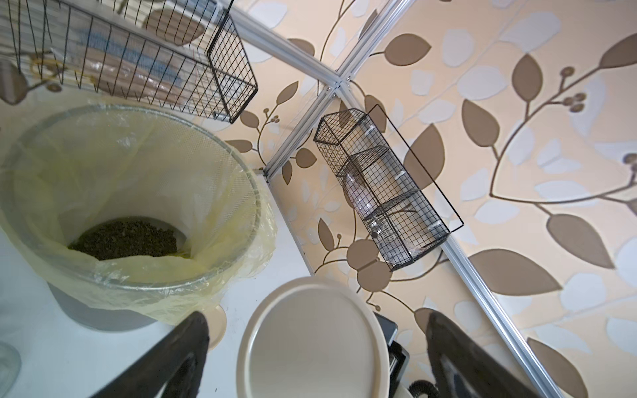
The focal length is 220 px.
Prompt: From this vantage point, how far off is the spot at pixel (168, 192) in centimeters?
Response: around 44.5 cm

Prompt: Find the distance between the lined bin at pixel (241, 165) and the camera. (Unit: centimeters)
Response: around 39.7 cm

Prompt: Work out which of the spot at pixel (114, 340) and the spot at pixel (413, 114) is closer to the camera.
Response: the spot at pixel (114, 340)

